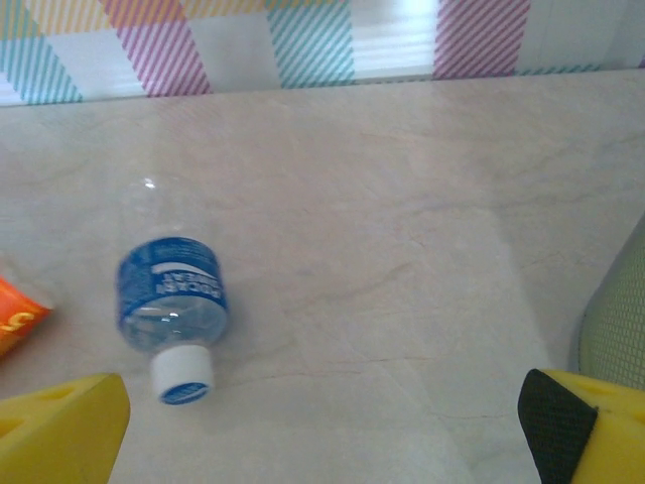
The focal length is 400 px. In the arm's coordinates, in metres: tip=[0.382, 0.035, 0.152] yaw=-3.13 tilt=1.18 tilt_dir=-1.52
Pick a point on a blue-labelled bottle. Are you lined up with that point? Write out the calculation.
Blue-labelled bottle: at (171, 297)
Where the gripper would land if it went straight down: below the picture
Offset right in the picture ~ -0.091 m
Offset up in the picture ~ 0.085 m
Picture right, in the arm's axes = (cos(yaw), sin(yaw)) = (cos(-3.13), sin(-3.13)) = (-1.000, -0.012)
Picture up, in the arm's axes = (-sin(yaw), cos(yaw)) = (0.012, -1.000)
Move = offset right * picture right + offset up * picture up = -0.091 * (-1.000, -0.012) + 0.085 * (0.012, -1.000) = (0.092, -0.084) m
Target = tip + move = (0.382, 0.035) + (0.092, -0.084) = (0.474, -0.049) m
Distance to move = sqrt(0.092**2 + (-0.084)**2) = 0.125 m
Lined up (within 0.02 m)? 0.125 >= 0.02, so no
